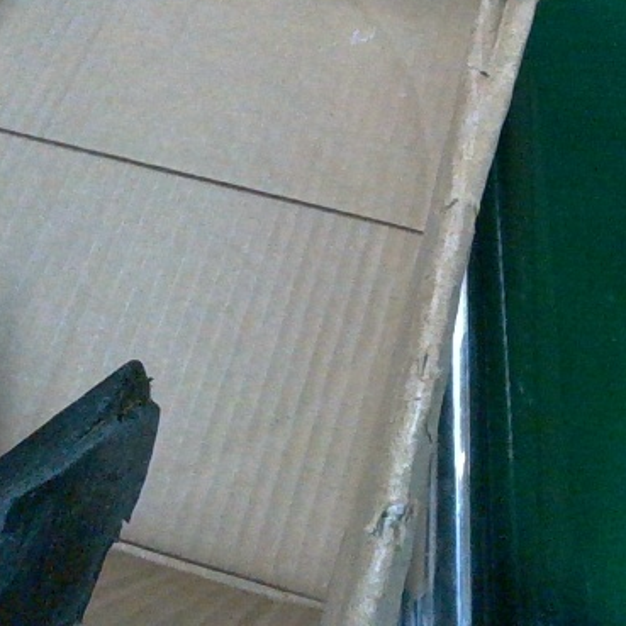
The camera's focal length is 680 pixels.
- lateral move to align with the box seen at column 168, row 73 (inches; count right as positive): -4.4
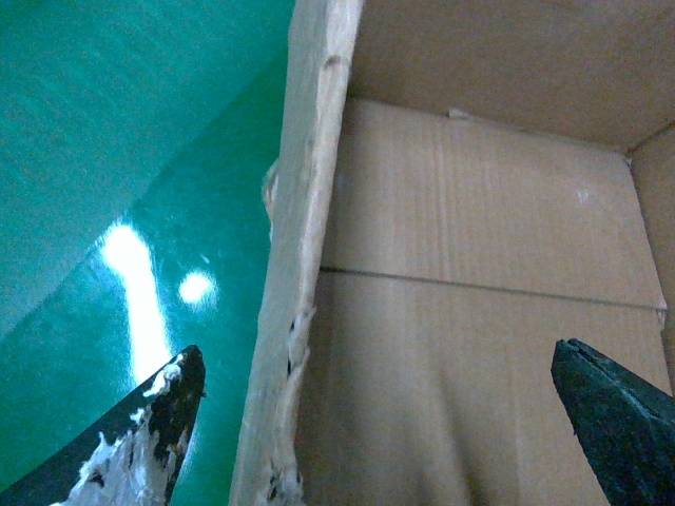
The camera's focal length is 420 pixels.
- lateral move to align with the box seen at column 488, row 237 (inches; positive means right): 3.8
